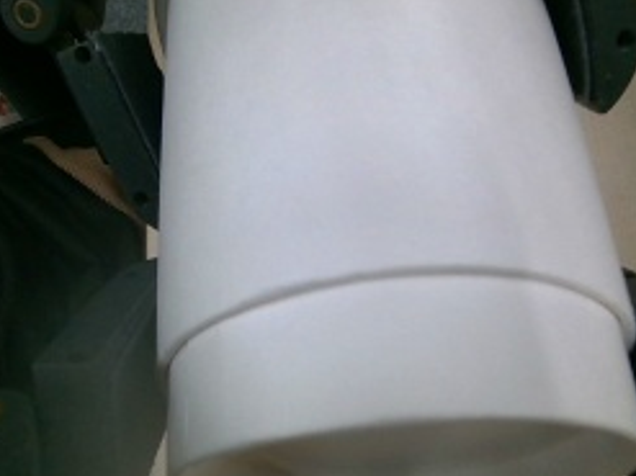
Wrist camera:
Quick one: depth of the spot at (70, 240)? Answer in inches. 10.6
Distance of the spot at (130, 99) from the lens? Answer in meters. 0.097
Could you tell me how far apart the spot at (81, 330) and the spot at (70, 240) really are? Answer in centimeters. 22.1
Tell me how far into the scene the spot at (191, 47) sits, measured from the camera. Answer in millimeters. 77
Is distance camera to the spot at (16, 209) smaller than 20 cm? no
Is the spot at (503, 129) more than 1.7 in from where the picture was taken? yes
